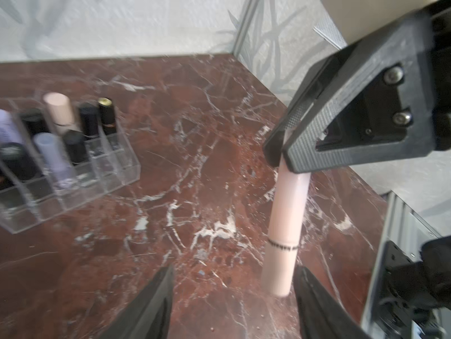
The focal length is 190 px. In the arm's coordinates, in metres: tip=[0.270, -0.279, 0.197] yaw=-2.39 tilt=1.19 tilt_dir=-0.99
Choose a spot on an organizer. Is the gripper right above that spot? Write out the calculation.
Organizer: pixel (28, 204)
Where the gripper would land: (172, 310)
Gap right in the image ~ -0.188 m
Gap up in the image ~ 0.092 m
Image right, in the arm's axes = (cos(yaw), sin(yaw)) = (cos(-2.39), sin(-2.39)) = (-0.731, -0.683)
Image up, in the arm's axes = (-sin(yaw), cos(yaw)) = (0.683, -0.731)
Move = gap right * image right + gap up * image up = -0.188 * (-0.731, -0.683) + 0.092 * (0.683, -0.731) = (0.200, 0.061) m
New position = tip + move = (0.270, -0.279) + (0.200, 0.061) = (0.470, -0.218) m
Length of the move = sqrt(0.200**2 + 0.061**2) = 0.209 m
Lined up (within 0.02 m)? 0.209 >= 0.02, so no
